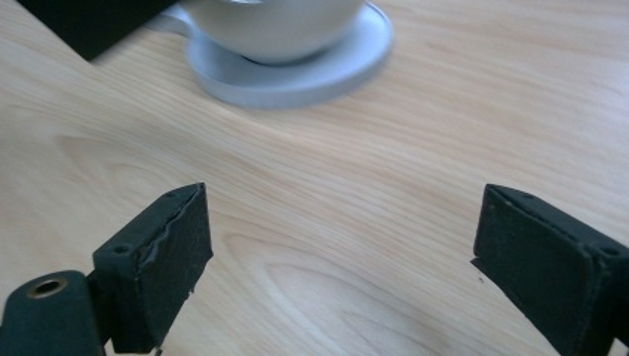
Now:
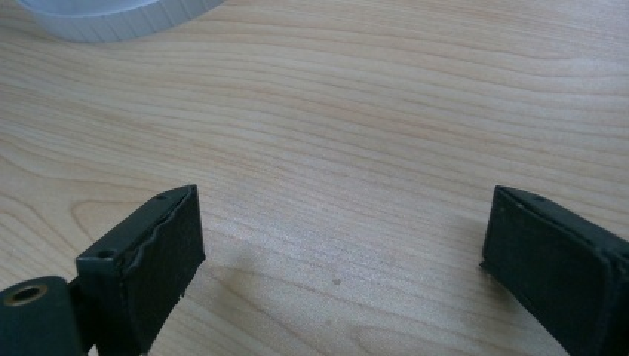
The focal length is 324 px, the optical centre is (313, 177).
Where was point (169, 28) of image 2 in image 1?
[304, 107]
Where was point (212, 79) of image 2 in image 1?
[341, 156]
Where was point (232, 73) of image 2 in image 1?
[356, 154]
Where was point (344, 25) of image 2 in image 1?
[450, 133]
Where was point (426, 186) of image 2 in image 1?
hidden
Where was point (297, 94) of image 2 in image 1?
[411, 182]
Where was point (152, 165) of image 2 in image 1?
[291, 216]
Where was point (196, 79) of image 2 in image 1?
[327, 153]
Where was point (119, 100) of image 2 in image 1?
[264, 157]
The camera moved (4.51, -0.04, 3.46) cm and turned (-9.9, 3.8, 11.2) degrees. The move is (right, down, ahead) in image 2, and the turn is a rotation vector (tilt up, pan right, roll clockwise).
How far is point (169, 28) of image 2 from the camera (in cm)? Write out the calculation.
Same point in image 1: (304, 107)
Lens distortion: small
Corrected for the turn = (304, 107) rotated by (9.9, -3.8, -11.2) degrees = (261, 51)
Parallax in x = 261 − 169 = 92 px
Pixels from centre = 261 − 313 = -52 px
Depth = (focal length × move right − pixels from centre × move ahead) / parallax = (324 × 4.51 − (-52) × 3.46) / 92 = (1461.24 − (-179.92)) / 92 = 1641.16 / 92 = 17.8 cm
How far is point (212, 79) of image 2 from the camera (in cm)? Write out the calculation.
Same point in image 1: (341, 156)
Lens distortion: small
Corrected for the turn = (341, 156) rotated by (9.9, -3.8, -11.2) degrees = (310, 96)
Parallax in x = 310 − 212 = 98 px
Pixels from centre = 310 − 313 = -3 px
Depth = (focal length × move right − pixels from centre × move ahead) / parallax = (324 × 4.51 − (-3) × 3.46) / 98 = (1461.24 − (-10.38)) / 98 = 1471.62 / 98 = 15.0 cm
